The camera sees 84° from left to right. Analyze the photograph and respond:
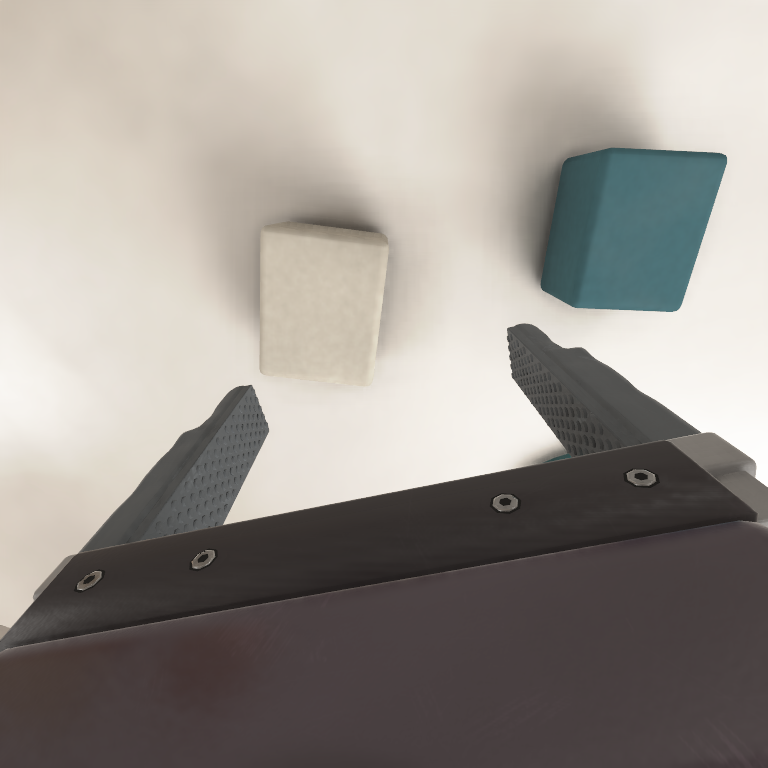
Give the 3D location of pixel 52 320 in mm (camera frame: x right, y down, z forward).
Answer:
(-203, -39, 260)

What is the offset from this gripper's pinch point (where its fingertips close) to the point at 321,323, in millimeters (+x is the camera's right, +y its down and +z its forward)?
(-30, -29, 24)

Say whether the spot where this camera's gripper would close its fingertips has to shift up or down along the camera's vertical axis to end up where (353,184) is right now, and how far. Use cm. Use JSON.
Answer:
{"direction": "up", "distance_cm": 10.7}

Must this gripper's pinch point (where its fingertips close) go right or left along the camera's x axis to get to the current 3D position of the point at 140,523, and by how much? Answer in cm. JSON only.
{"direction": "left", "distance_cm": 6.0}

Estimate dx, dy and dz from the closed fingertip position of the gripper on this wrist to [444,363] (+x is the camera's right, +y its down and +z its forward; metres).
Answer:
(0.039, -0.012, 0.085)

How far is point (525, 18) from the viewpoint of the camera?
20.2 centimetres

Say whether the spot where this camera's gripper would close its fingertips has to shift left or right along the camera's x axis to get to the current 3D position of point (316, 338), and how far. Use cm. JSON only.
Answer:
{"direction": "left", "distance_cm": 3.3}

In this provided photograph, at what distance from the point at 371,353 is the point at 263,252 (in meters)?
0.070

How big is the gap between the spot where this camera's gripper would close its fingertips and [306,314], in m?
0.054

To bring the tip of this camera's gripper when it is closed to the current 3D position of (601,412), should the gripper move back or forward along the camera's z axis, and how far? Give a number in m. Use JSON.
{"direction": "back", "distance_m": 0.082}

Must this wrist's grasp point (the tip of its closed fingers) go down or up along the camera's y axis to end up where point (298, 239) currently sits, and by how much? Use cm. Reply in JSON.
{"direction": "up", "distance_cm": 6.5}

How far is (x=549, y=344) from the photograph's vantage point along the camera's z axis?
14.8 cm

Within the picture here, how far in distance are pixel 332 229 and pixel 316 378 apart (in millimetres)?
77

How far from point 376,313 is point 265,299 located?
0.177 feet

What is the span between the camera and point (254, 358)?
27.0 cm

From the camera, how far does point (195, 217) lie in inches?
9.33

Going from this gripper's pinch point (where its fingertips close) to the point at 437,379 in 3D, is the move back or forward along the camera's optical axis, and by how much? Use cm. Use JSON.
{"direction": "forward", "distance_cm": 9.0}

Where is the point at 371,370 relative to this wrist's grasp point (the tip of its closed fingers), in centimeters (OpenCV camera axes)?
(-0.6, -0.6, 3.5)

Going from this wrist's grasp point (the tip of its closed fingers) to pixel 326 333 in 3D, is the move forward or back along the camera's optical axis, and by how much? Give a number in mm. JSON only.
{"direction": "forward", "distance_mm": 26}

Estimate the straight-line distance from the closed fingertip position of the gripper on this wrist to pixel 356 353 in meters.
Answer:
0.036
